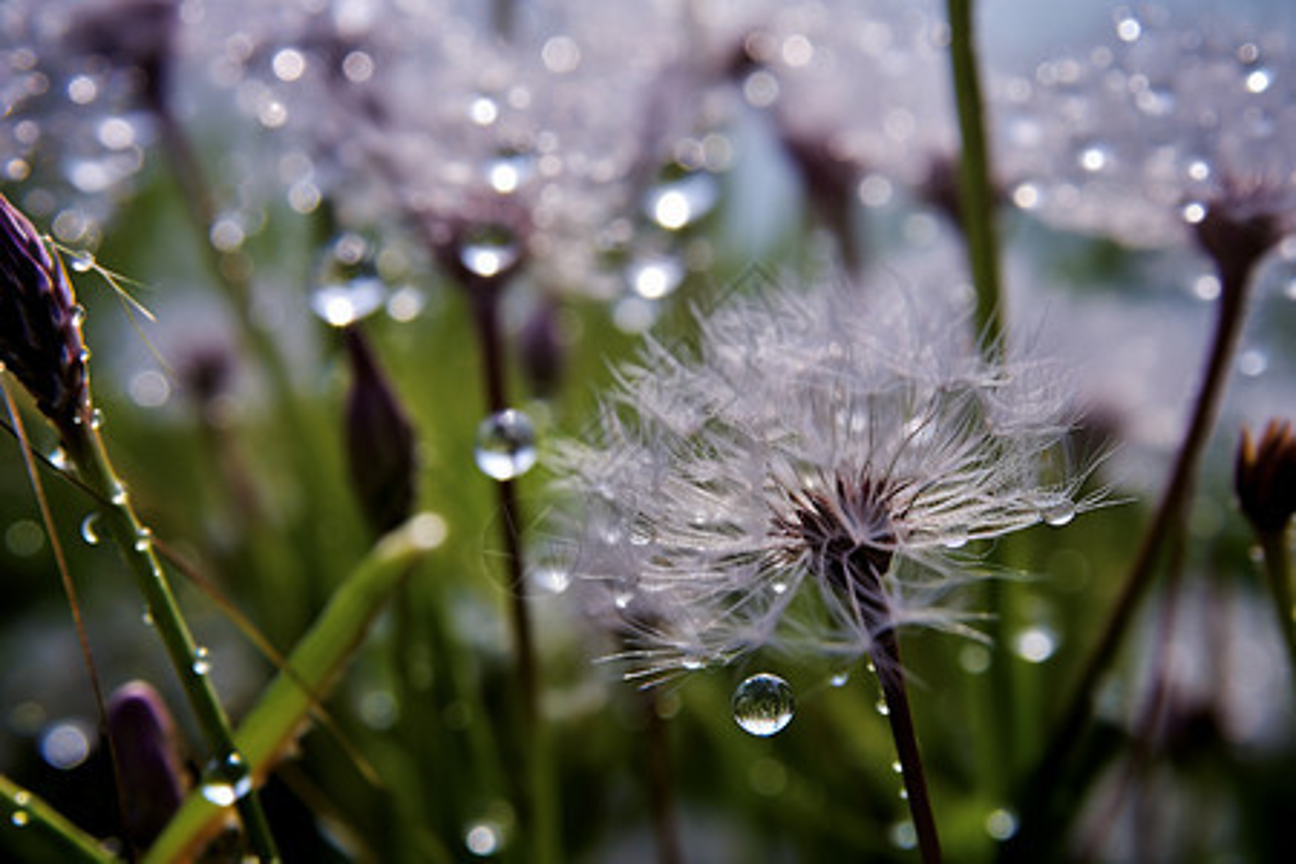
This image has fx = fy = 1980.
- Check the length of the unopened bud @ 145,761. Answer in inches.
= 0.5
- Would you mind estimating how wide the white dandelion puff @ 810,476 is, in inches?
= 1.6
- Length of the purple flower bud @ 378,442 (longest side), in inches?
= 0.8
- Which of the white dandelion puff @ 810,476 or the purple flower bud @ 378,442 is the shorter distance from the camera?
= white dandelion puff
